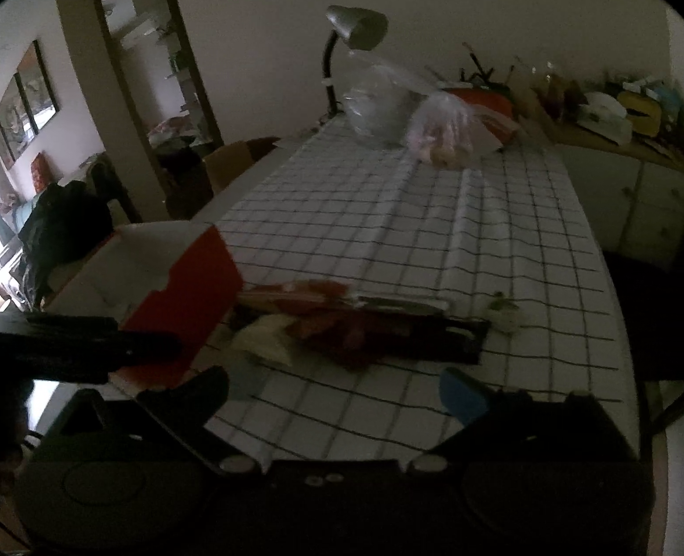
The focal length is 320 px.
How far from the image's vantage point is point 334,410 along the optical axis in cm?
29.0

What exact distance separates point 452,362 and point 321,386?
0.13 meters

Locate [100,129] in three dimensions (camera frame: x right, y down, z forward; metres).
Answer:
(-1.555, -0.992, 1.528)

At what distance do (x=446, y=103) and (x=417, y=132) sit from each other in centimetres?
10.2

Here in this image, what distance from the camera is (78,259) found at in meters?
1.42

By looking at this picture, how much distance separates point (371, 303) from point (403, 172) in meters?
0.39

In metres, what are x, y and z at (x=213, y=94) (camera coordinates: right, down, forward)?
(-0.561, -0.819, 1.202)

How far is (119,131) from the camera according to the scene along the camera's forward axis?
5.489 ft

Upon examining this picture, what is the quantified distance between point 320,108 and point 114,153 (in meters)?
1.54

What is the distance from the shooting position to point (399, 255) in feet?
1.46

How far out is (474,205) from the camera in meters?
0.50

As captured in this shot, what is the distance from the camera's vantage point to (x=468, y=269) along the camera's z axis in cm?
39.4

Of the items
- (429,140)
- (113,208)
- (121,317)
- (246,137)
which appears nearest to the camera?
(121,317)

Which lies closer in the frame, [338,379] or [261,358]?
[338,379]

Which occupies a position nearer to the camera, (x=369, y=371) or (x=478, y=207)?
(x=369, y=371)

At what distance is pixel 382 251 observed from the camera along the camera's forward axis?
1.497 ft

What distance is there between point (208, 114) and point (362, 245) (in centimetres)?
293.1

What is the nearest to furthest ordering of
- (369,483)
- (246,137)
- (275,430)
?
(369,483), (275,430), (246,137)

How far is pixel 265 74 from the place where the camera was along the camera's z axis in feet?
3.55

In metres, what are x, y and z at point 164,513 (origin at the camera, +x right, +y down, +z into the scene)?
(-0.028, 0.037, 0.036)

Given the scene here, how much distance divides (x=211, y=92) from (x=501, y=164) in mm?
1235

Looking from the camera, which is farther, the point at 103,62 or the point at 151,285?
the point at 103,62

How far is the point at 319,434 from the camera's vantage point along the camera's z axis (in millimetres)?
275
